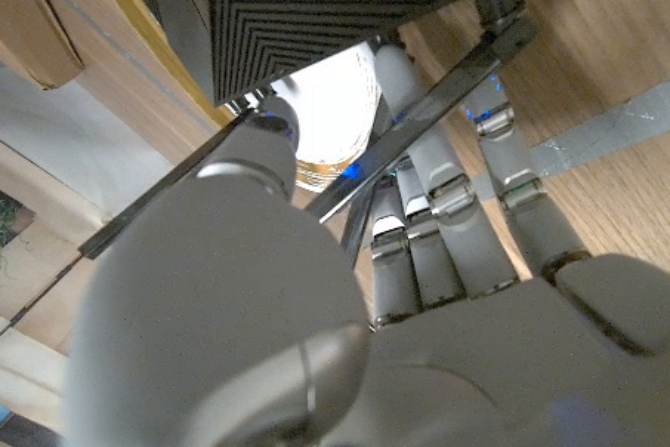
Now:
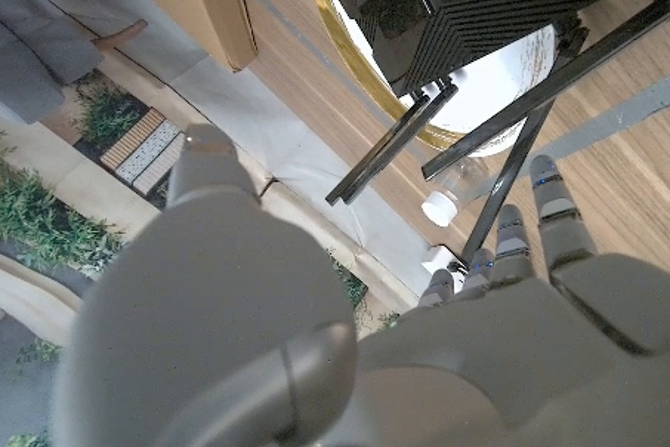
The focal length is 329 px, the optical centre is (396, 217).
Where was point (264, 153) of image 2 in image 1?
[100, 191]
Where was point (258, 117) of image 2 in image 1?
[92, 146]
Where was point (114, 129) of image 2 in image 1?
out of view
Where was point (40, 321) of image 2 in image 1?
out of view
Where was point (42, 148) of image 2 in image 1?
out of view
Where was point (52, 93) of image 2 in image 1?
out of view
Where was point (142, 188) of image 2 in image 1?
out of view
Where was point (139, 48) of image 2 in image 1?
out of view
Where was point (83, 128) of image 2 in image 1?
out of view
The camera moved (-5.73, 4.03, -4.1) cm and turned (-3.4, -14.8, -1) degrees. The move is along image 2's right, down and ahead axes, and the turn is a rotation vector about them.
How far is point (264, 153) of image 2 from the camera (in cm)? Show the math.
In image 1: (100, 191)
Lens distortion: small
Corrected for the turn = (100, 191) rotated by (3.4, 14.8, 1) degrees = (226, 173)
Disparity in x = 226 - 264 = -38 px
Pixels from centre = 226 - 396 = -170 px
Depth = (focal length · move right - pixels from centre · move ahead) / disparity = (329 · (-5.73) - (-170) · (-4.1)) / (-38) = (-1885.17 - 697) / (-38) = -2582.17 / (-38) = 68.0 cm
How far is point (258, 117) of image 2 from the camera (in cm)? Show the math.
In image 1: (92, 146)
Lens distortion: small, but non-square pixels can throw off triangulation
Depth ≈ 69.6 cm
